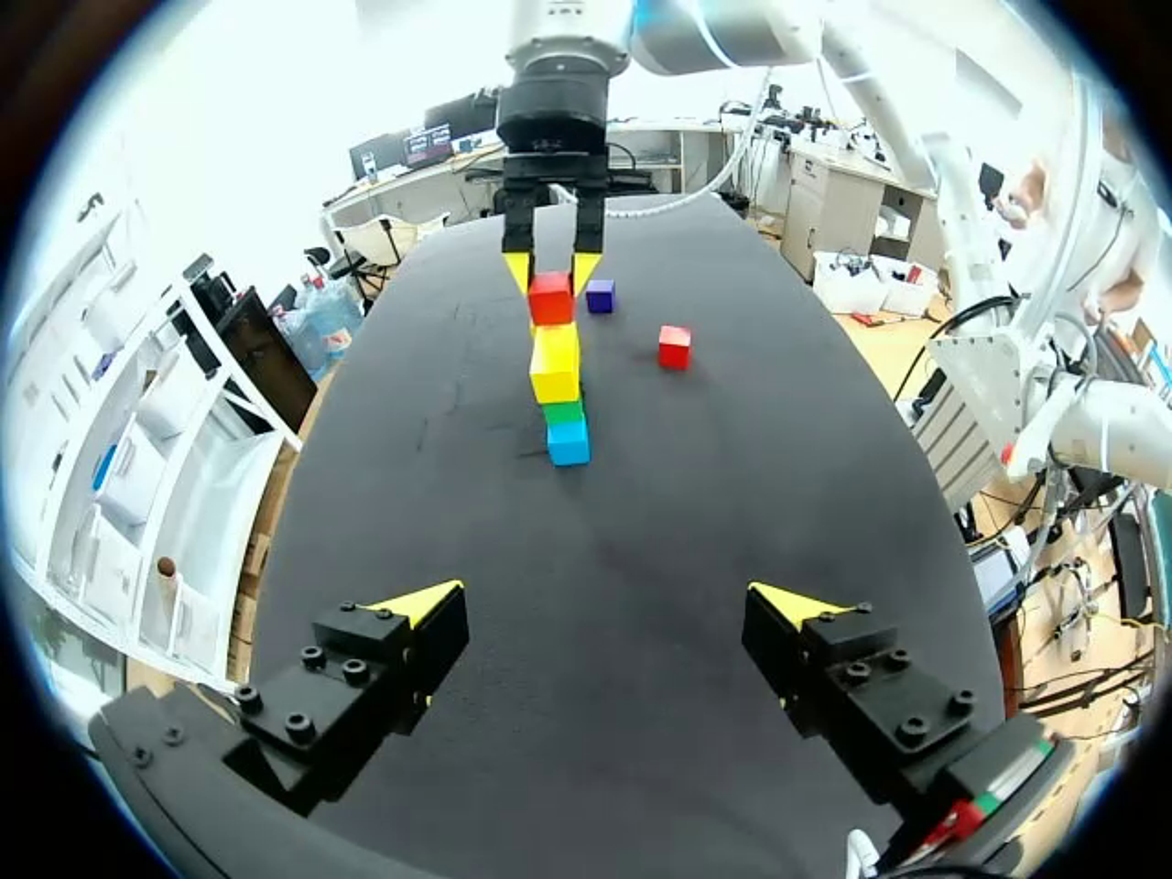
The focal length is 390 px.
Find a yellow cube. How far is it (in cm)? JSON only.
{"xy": [555, 365], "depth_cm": 26.6}
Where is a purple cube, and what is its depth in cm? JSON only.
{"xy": [599, 292], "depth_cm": 42.7}
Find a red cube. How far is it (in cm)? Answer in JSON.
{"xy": [552, 293], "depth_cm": 26.4}
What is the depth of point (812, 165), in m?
1.38
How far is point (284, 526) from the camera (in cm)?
30.0
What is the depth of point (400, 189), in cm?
238.2
